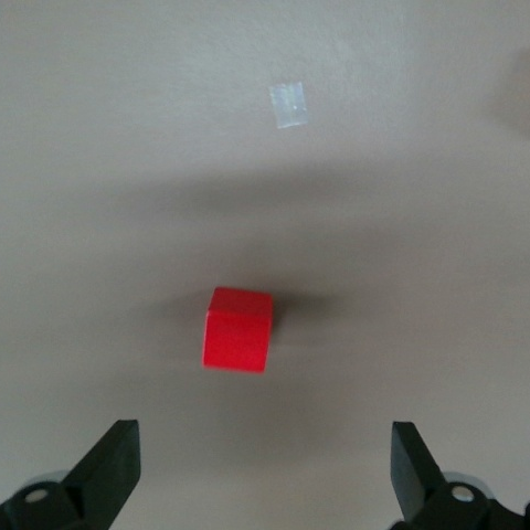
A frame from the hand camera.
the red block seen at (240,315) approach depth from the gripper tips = 16cm
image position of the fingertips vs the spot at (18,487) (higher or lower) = higher
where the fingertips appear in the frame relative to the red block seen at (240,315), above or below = below
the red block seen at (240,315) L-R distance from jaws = 3cm left
